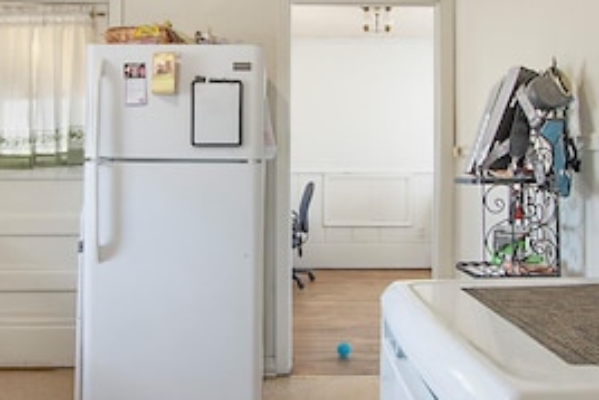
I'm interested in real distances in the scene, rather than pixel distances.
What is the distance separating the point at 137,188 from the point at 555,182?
5.18ft

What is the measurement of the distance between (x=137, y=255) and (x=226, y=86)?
81 centimetres

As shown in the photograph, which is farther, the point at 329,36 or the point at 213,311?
the point at 329,36

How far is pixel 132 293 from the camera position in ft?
8.16

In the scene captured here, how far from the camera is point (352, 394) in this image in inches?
118

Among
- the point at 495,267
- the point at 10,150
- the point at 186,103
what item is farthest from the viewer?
the point at 10,150

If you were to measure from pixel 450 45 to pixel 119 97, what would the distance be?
177 cm

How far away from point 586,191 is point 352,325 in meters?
2.56

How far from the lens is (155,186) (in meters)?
2.46

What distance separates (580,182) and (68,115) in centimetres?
247

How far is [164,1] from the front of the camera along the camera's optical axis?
10.2ft

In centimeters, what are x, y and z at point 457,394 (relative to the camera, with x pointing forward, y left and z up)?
(75, -19, -23)

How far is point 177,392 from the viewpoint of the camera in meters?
2.53

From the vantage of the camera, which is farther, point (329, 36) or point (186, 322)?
point (329, 36)

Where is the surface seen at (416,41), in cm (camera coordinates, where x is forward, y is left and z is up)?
(620, -121, 169)

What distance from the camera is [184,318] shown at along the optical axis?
2.51 meters

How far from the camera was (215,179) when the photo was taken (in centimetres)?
248

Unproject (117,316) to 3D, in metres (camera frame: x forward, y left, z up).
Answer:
(2.49, 0.77, -0.48)

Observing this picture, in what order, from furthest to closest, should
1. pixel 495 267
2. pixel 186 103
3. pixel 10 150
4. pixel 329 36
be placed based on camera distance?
1. pixel 329 36
2. pixel 10 150
3. pixel 186 103
4. pixel 495 267

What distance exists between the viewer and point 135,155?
96.3 inches

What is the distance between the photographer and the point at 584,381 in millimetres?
684

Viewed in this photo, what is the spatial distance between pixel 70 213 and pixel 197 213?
42.0 inches

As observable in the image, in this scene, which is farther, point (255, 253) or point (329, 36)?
point (329, 36)
